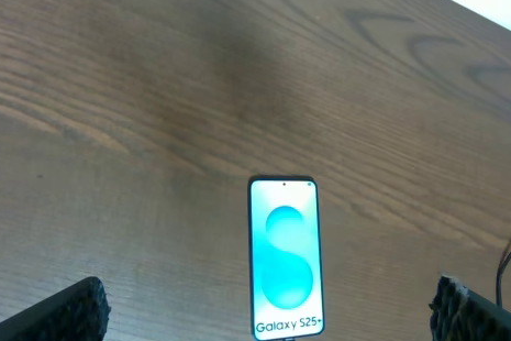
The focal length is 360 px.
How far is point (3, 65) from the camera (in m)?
0.314
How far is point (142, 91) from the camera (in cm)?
35.0
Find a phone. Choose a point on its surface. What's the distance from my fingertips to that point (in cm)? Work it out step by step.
Where the fingertips would meet: at (273, 303), depth ~ 9.5 cm
Phone: at (285, 220), depth ~ 36.7 cm
Forward = object depth - fingertip depth = 36.7 - 9.5 = 27.2 cm
Right of the fingertips ~ 1.0 cm
Down from the fingertips ~ 1.1 cm
Total distance = sqrt(forward**2 + right**2 + down**2) = sqrt(27.2**2 + 1.0**2 + 1.1**2) = 27.2 cm
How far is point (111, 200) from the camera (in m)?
0.323
